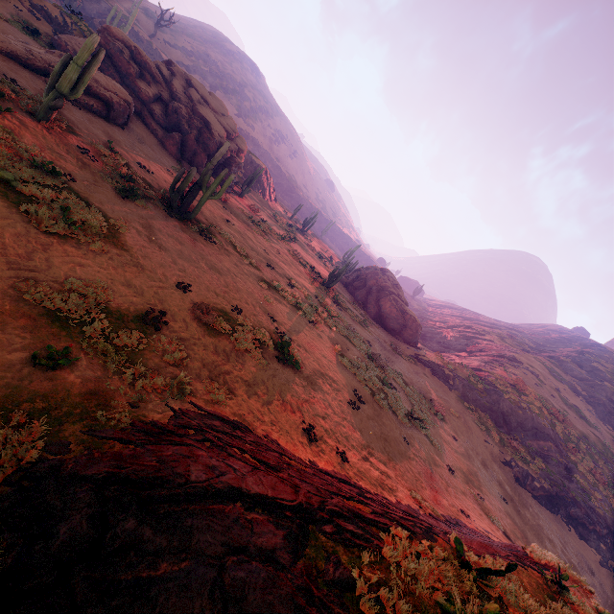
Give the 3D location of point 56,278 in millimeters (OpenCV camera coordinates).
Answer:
(-5104, -576, 6246)

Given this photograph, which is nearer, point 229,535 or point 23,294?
point 229,535

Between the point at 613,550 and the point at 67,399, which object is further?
the point at 613,550

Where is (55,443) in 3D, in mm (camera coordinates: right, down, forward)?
(-3316, 1800, 4043)

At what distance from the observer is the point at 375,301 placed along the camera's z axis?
112 ft

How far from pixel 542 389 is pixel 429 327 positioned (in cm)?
2083

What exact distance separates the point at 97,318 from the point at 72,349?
0.96 meters

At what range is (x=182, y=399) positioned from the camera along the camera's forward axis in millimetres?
5949

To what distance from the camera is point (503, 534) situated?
43.5 feet

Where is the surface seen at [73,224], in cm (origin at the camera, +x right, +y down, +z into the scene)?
(-606, -215, 796)

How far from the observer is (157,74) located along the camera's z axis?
71.3ft

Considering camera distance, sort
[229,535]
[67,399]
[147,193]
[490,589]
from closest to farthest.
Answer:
1. [229,535]
2. [490,589]
3. [67,399]
4. [147,193]

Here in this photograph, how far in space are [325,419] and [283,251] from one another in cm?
1758

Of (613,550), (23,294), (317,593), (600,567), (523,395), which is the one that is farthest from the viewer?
(523,395)

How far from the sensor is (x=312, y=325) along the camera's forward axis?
16.3 metres

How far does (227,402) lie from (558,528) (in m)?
28.7

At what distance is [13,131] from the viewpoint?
9109 mm

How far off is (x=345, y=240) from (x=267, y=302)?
67.6 m

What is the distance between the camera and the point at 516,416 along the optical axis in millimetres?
28500

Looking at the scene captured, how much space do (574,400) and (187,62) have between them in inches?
3477

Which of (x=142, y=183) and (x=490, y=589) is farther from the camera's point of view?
(x=142, y=183)

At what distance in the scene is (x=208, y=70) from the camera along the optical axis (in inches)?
2539

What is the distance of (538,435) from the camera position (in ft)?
92.5
